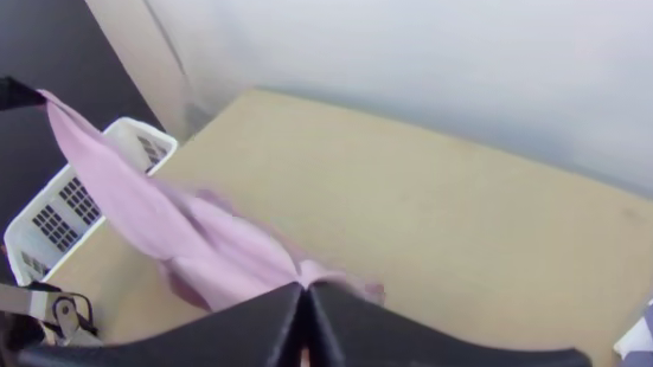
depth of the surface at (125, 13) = 1.247m
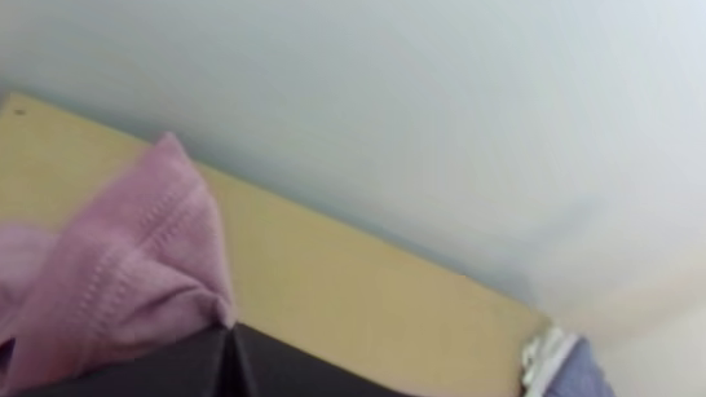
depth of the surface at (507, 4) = 0.431m
